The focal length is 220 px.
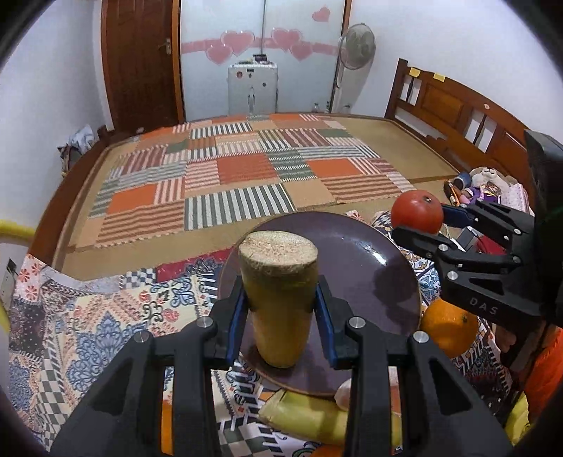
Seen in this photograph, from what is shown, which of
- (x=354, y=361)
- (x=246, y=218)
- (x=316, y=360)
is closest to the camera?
(x=354, y=361)

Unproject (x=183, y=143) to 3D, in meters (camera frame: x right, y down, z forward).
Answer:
(-0.427, -0.360, 0.812)

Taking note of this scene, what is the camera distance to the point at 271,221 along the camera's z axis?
0.782ft

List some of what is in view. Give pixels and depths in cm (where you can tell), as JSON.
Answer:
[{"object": "striped patchwork mat", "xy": [243, 176], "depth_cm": 65.4}, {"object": "patterned tablecloth", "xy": [106, 316]}, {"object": "orange", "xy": [447, 327], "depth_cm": 13.2}, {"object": "purple plate", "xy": [369, 274], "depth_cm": 21.2}]

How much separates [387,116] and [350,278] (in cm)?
163.8

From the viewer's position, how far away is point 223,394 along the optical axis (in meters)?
0.13

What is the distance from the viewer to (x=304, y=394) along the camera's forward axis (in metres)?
0.12

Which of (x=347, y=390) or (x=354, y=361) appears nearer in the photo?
(x=354, y=361)

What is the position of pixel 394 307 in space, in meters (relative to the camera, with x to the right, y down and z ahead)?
(0.110, 0.078, 0.180)

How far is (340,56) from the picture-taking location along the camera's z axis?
1.17 metres

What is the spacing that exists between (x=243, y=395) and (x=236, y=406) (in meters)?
0.01

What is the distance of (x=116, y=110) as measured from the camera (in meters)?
1.63

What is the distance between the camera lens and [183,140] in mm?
827

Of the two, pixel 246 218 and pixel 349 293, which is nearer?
pixel 349 293

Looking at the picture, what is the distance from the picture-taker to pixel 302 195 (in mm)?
608

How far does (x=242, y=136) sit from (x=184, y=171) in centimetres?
32.2

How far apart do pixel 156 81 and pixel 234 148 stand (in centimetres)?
190.4
